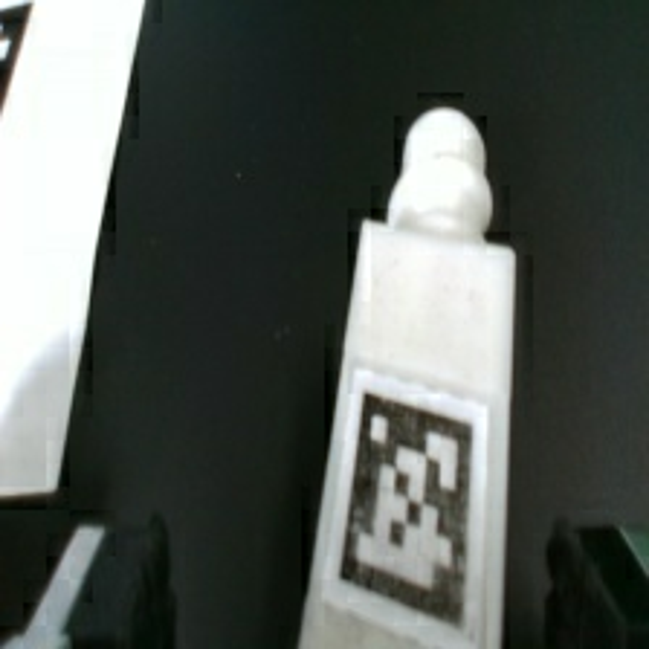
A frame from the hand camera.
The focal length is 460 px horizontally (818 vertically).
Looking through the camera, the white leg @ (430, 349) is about 88mm away.
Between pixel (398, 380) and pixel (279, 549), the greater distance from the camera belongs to pixel (279, 549).
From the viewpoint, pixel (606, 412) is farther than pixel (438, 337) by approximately 25mm.
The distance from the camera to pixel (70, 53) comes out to 180mm.
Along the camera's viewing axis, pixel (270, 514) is 115mm out.
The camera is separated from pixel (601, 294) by 123mm.
